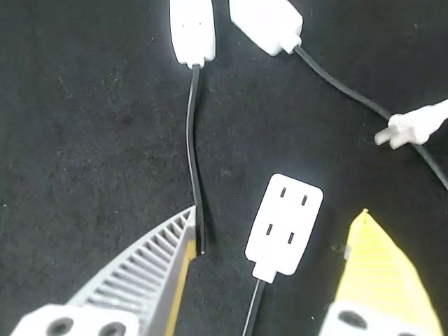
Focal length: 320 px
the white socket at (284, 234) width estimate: 0.029 m
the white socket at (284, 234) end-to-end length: 0.056 m
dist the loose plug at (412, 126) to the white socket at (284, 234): 0.092 m
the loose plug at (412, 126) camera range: 0.174 m
